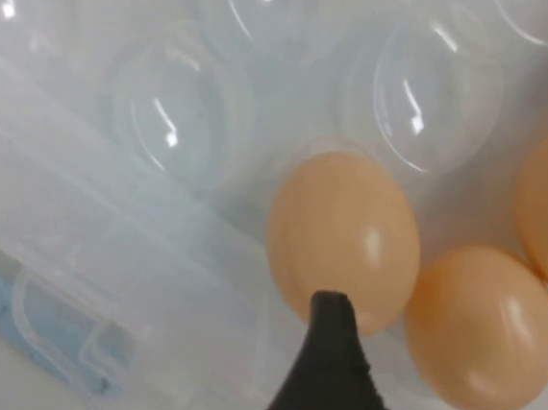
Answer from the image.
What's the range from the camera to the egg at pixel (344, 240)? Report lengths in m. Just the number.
0.152
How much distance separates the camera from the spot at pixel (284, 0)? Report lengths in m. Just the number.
0.181
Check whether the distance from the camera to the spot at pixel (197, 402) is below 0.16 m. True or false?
false
